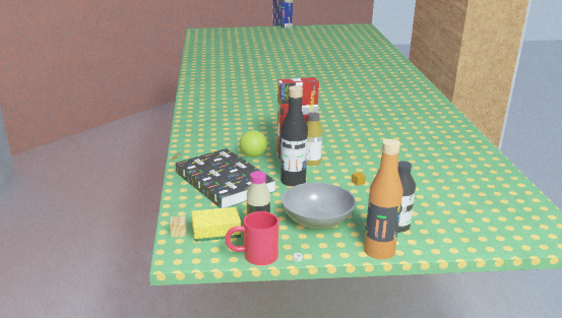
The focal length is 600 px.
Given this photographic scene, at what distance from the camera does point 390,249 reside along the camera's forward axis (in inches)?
44.96

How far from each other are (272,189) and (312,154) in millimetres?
168

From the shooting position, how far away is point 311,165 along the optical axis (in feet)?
4.932

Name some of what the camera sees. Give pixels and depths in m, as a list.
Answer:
- mug (256,240): 1.097 m
- bottle (384,205): 1.096 m
- cube (178,227): 1.194 m

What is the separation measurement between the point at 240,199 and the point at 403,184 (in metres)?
0.362

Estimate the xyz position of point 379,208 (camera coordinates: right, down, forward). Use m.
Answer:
(0.180, 0.091, 1.102)

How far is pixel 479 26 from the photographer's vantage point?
2593 mm

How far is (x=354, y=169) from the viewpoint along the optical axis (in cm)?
149.1

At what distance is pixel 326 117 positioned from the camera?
179.8 centimetres

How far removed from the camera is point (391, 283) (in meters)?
2.500

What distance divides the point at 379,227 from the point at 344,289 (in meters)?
1.408

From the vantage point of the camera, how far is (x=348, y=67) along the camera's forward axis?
2242mm

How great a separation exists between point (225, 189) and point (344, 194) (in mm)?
262

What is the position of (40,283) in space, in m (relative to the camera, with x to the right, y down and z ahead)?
(-1.014, 0.526, 2.443)

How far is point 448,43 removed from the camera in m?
2.757
